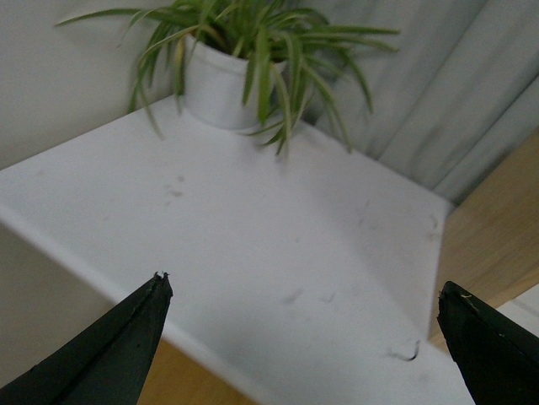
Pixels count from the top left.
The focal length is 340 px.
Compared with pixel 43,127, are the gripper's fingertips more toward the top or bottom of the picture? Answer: bottom
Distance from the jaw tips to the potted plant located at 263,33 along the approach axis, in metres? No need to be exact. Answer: 0.43
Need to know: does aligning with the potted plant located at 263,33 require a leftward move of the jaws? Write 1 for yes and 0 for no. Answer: 1
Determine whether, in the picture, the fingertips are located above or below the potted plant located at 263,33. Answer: below
